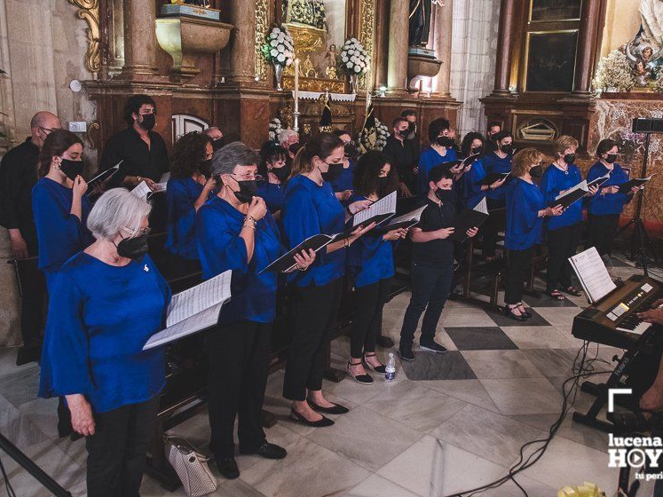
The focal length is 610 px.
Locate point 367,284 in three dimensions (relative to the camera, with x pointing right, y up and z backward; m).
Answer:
(0.27, -0.27, -4.64)

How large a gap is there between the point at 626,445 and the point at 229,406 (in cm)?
203

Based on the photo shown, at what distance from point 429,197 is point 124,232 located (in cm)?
312

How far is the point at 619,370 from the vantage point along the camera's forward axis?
4.12 meters

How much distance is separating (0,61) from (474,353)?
192 inches

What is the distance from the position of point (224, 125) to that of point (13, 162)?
3.19 meters

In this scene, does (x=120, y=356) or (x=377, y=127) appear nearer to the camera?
(x=120, y=356)

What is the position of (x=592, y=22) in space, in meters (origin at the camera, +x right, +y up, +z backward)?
(4.69, 4.06, -10.98)

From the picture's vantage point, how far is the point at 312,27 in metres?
9.49

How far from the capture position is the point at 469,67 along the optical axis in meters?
12.5

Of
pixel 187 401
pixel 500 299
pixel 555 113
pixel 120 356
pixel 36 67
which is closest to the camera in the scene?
pixel 120 356

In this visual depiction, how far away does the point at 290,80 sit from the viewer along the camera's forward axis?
926cm

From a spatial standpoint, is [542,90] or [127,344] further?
[542,90]

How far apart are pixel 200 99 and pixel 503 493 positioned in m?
5.91

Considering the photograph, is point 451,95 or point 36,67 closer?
point 36,67

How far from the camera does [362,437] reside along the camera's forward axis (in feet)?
13.3

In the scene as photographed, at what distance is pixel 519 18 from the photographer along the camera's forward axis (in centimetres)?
1192

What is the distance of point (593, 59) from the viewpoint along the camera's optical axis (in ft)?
36.6

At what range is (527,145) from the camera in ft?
39.3

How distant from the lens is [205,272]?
3306mm

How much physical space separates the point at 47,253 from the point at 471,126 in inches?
413

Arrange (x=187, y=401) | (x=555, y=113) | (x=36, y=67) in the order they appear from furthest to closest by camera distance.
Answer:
(x=555, y=113) → (x=36, y=67) → (x=187, y=401)

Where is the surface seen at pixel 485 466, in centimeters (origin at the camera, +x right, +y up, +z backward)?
(95, -134, -375)
